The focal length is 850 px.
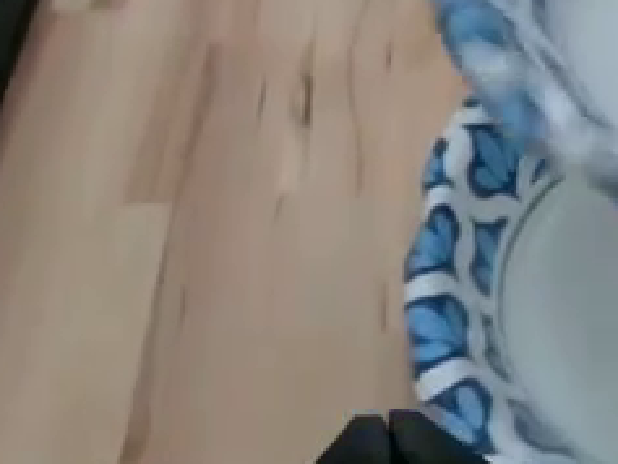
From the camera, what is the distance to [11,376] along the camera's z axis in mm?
324

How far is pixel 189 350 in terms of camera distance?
0.320 meters

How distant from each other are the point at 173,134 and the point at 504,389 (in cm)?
20.8

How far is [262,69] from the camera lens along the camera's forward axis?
0.395m

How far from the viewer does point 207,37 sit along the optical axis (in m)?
0.412

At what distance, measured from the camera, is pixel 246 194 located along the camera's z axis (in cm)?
35.8

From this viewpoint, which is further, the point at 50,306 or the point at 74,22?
the point at 74,22

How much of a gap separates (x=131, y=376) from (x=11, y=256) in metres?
0.082

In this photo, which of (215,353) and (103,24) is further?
(103,24)

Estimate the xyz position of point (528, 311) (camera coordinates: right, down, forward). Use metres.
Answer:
(0.069, 0.026, 0.267)

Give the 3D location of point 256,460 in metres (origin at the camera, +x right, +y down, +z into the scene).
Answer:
(-0.019, 0.081, 0.293)

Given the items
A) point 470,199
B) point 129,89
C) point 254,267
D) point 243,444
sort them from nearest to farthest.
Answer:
point 470,199
point 243,444
point 254,267
point 129,89

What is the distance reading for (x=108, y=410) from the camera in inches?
12.23

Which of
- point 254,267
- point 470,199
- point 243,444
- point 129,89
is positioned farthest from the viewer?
point 129,89

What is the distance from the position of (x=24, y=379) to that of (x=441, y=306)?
175 mm

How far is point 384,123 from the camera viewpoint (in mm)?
369

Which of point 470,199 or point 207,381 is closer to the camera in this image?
point 470,199

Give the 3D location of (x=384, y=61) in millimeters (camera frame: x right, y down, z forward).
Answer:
(34, -76, 389)

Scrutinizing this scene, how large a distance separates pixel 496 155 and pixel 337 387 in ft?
0.333

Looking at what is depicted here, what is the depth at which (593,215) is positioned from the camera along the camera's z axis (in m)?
0.289

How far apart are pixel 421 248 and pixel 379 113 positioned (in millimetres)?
140

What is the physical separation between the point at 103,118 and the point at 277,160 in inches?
3.44

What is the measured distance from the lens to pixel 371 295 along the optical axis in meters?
0.323
